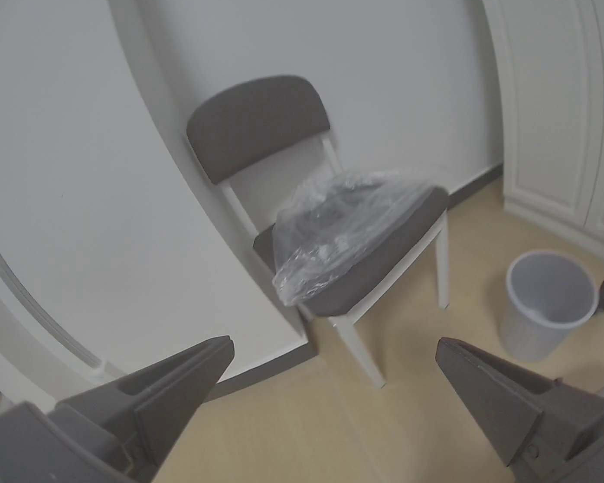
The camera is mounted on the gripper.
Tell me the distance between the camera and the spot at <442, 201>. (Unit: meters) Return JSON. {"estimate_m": 0.404}
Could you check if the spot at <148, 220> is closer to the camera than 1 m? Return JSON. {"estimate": true}
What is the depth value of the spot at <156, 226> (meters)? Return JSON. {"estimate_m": 0.424}
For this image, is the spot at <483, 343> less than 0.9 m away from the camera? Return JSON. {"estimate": true}
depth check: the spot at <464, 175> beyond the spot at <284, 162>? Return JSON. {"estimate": true}
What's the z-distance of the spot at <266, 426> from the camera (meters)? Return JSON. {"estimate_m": 0.588}
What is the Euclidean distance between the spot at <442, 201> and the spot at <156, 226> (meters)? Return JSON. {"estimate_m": 0.593}
